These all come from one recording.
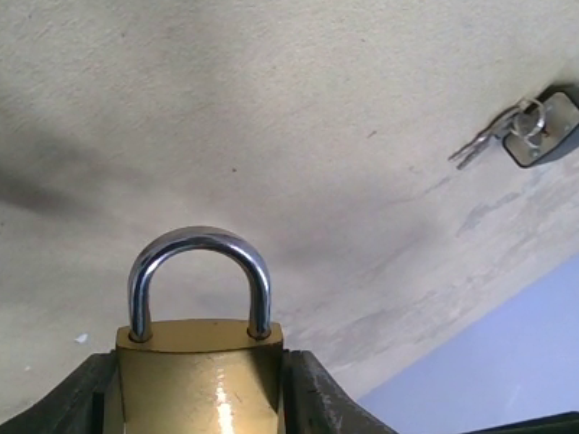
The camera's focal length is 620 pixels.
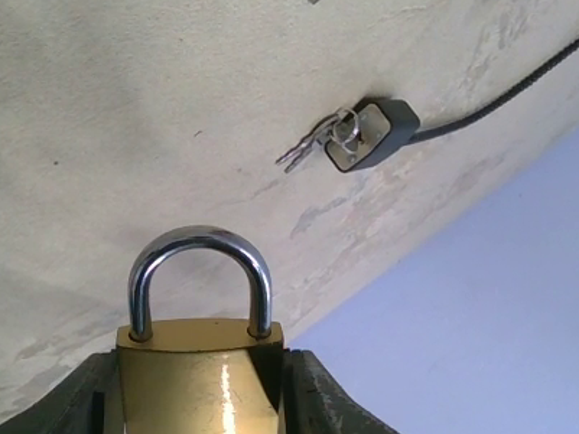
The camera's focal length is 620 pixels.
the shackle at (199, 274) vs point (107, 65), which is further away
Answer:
The shackle at (199, 274).
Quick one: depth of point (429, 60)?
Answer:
28.9cm.
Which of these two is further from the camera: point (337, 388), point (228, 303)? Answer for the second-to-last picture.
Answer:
Point (228, 303).
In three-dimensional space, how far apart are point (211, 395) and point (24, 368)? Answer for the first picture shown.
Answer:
10.4cm.
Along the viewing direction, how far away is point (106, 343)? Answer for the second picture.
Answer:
31.9cm.
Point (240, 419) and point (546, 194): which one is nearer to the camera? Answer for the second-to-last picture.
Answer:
Point (240, 419).
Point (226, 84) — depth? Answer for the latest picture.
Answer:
19.7cm.
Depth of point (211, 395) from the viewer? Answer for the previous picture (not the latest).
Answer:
13.5cm.
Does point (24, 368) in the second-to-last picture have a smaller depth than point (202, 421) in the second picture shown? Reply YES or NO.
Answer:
NO.
